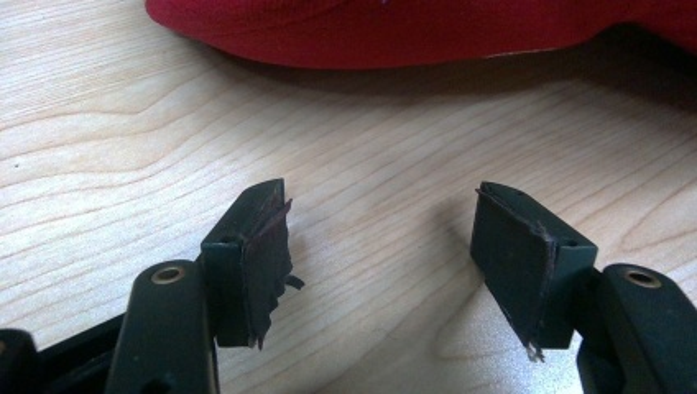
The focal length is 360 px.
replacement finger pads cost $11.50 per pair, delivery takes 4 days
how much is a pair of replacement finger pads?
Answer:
a pair costs $11.50.
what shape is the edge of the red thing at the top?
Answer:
smooth and curved
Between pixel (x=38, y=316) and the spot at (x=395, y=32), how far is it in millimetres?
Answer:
132
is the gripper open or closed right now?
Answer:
the gripper is open, with nothing between its fingers.
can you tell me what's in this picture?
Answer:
two black gripper fingers with worn, ragged pads are over a light wood-grain surface, with part of a red fabric-looking item at the top.
